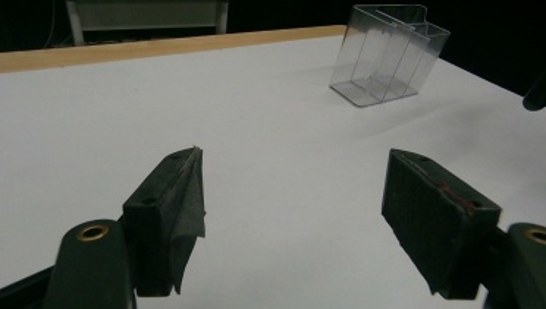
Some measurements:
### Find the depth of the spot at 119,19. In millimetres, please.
around 1501 millimetres

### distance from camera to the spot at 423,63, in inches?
around 16.0 inches

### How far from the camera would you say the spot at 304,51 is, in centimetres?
around 50.8 centimetres

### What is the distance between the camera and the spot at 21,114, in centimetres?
around 27.1 centimetres

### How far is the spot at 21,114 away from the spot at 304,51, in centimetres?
around 38.1 centimetres

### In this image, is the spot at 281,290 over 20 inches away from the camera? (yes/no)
no

